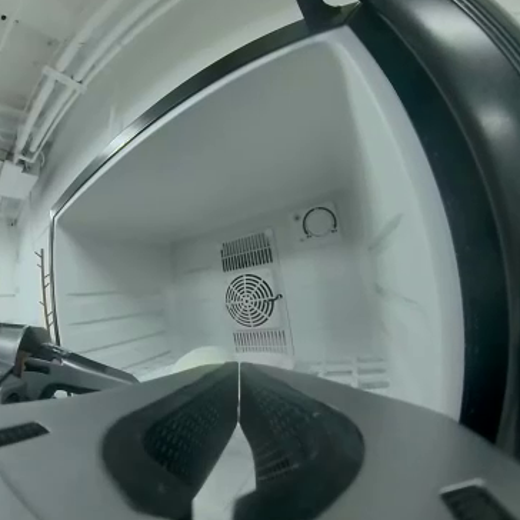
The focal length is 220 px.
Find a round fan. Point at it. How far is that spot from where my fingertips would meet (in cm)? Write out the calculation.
Where the fingertips would meet: at (227, 356), depth ≈ 10.7 cm
Round fan: at (249, 299), depth ≈ 31.7 cm
Ahead = object depth - fingertip depth = 31.7 - 10.7 = 21.0 cm
Right of the fingertips ≈ 1.9 cm
Down from the fingertips ≈ 1.3 cm
Distance = √(ahead² + right² + down²) = √(21.0² + 1.9² + 1.3²) = 21.1 cm
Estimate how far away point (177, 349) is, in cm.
38.5
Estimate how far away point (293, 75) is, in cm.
10.6
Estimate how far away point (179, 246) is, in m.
0.402
